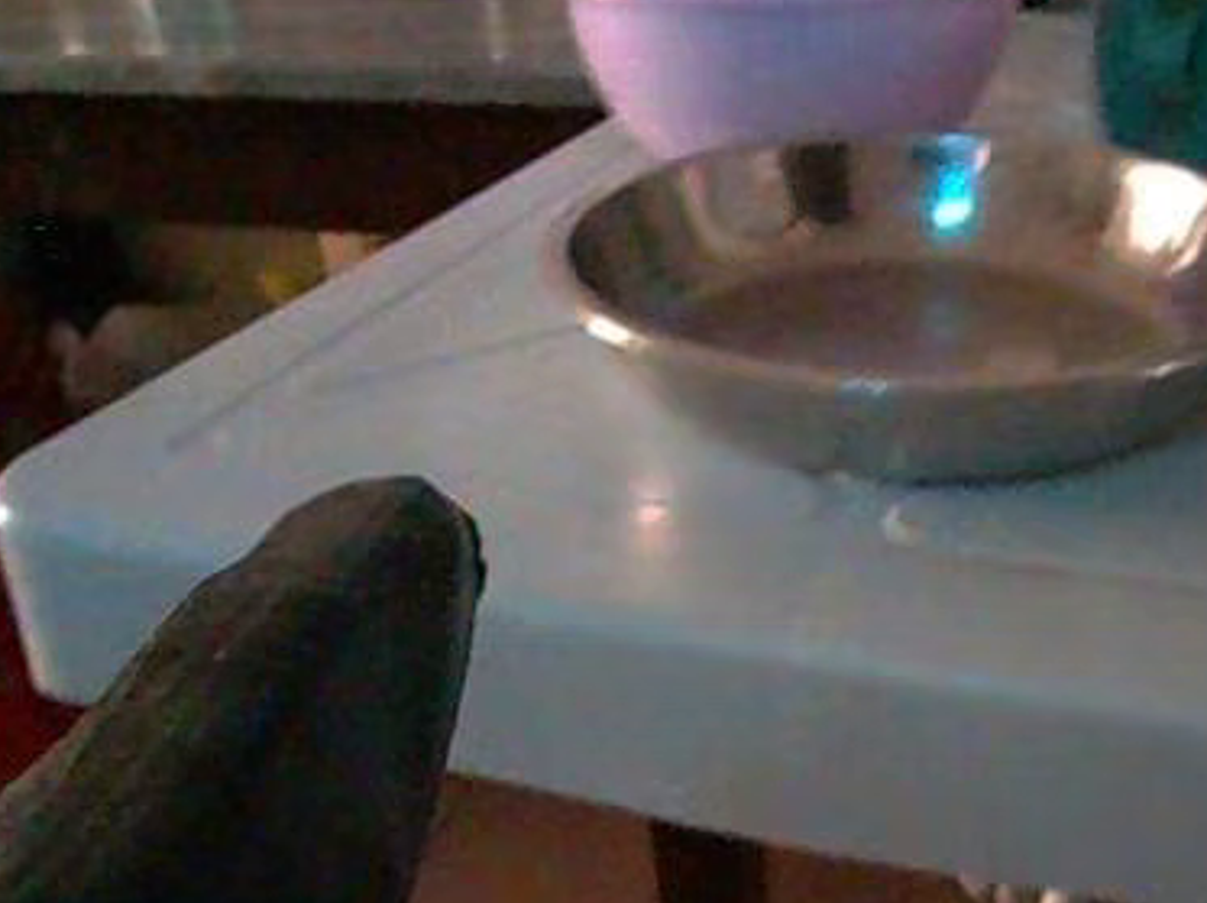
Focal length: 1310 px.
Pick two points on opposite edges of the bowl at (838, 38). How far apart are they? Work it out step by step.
Physical size: about 12.5 cm
Opposite edges: (586, 60), (1012, 23)
Size in the image = sqrt((1012 - 586)^2 + (60 - 23)^2) = 428 px
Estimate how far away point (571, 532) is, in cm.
22.7
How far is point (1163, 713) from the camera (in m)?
0.173
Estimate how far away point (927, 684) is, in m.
0.184
